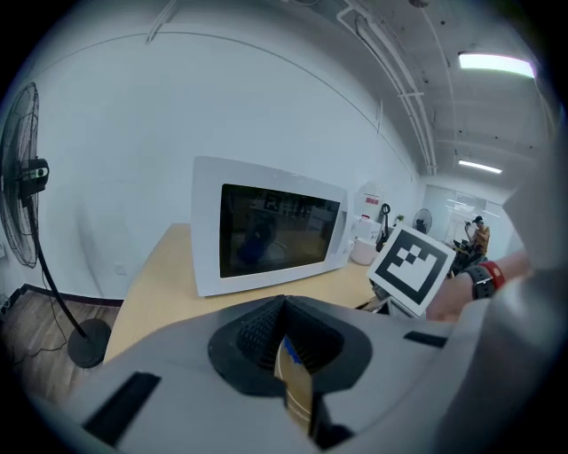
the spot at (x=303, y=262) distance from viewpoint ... 32 cm.
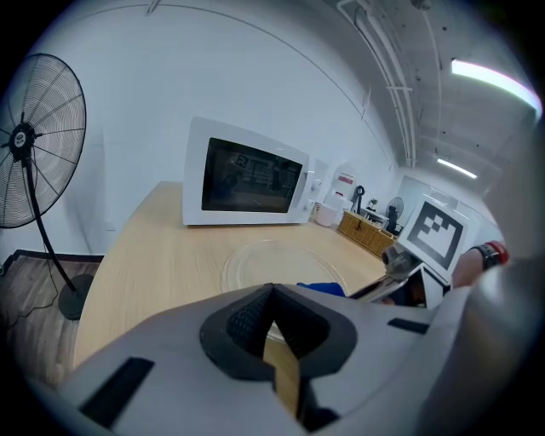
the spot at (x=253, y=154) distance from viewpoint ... 29 cm.
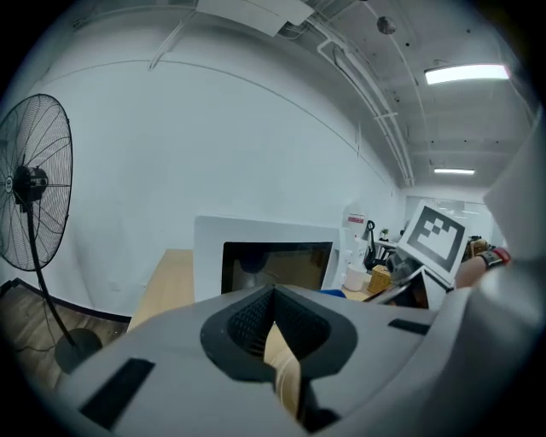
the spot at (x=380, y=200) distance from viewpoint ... 253 cm.
